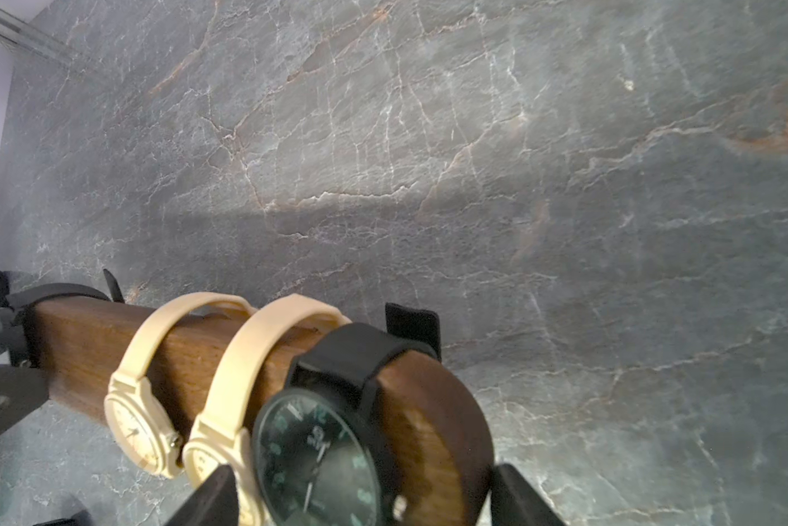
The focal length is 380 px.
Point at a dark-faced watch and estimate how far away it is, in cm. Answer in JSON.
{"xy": [325, 458], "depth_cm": 8.2}
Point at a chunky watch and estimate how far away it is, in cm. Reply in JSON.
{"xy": [217, 444], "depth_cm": 10.4}
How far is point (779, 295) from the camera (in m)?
0.116
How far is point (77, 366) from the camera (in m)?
0.171
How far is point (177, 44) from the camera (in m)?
0.316
